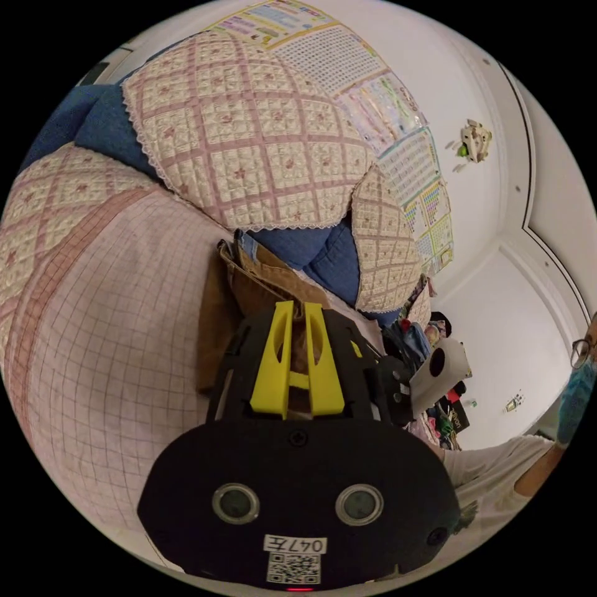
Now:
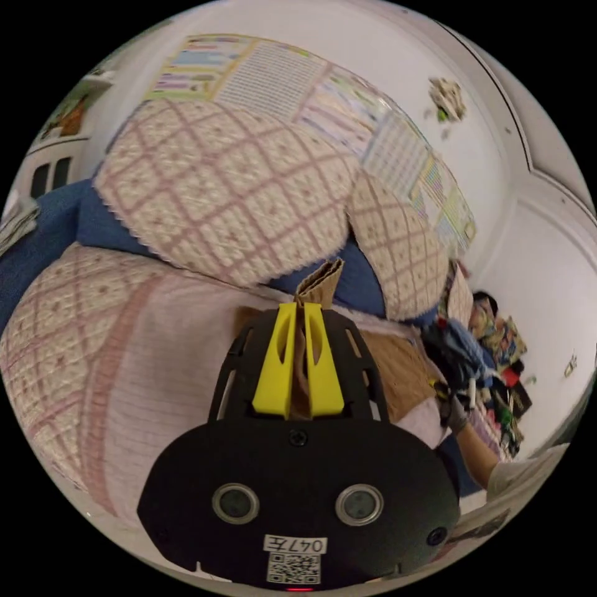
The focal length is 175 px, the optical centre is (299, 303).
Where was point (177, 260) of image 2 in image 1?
[172, 180]
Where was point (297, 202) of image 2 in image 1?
[314, 167]
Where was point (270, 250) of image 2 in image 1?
[274, 200]
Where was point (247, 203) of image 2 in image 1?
[268, 148]
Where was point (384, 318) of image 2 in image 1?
[352, 306]
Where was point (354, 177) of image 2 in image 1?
[368, 168]
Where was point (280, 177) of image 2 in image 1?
[307, 139]
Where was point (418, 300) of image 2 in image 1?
[386, 299]
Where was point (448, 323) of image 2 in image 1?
[411, 325]
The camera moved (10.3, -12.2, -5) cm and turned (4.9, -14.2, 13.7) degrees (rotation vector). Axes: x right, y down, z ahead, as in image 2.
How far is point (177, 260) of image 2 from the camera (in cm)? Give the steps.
Same point in image 1: (172, 180)
Lens distortion: too large to triangulate
Depth by eye ≈ 67.6 cm
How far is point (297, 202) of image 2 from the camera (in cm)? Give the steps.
Same point in image 1: (314, 167)
Lens distortion: too large to triangulate
Depth by eye ≈ 78.9 cm
